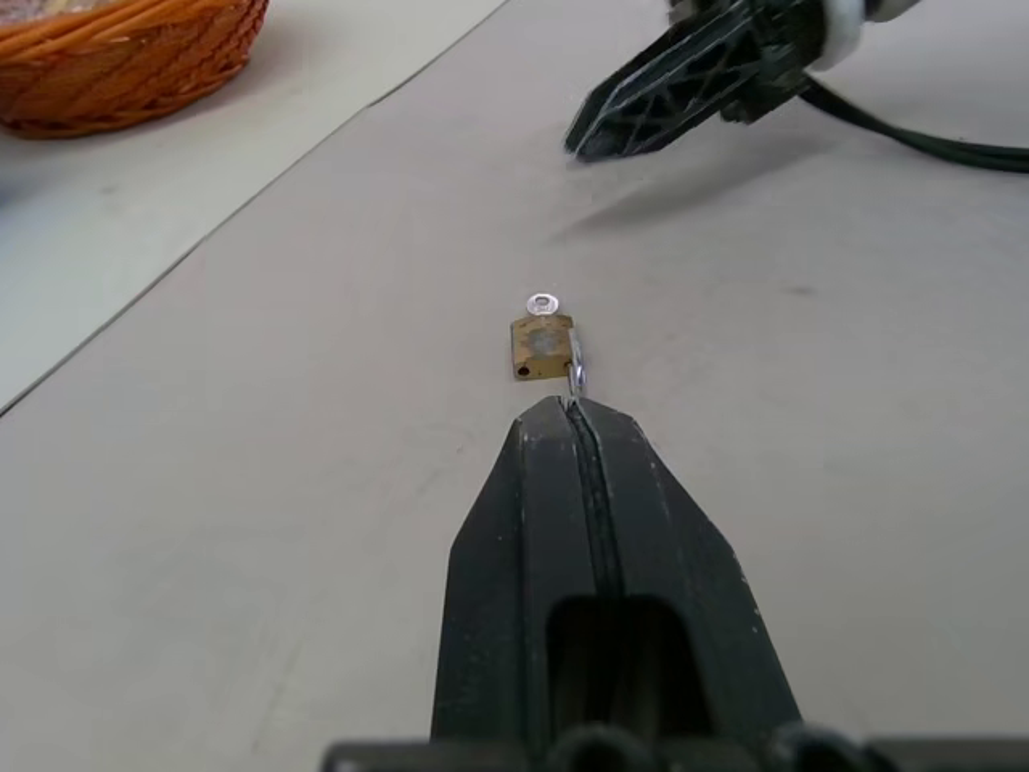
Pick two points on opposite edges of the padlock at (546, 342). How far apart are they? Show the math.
Physical size ≈ 2.2 cm
Endpoints: (511, 347), (575, 339)
Size in pixels = √((575 − 511)² + (347 − 339)²) = 64 px
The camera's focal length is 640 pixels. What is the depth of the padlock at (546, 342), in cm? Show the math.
Distance from the camera = focal length × physical size / size in pixels = 640 × 2.2 / 64 = 22.0 cm
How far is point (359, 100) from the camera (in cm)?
40.6
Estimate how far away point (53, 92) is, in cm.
37.7
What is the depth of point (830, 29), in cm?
23.5
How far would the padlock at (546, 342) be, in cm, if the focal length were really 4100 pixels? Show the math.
Distance from the camera = focal length × physical size / size in pixels = 4100 × 2.2 / 64 = 140.9 cm
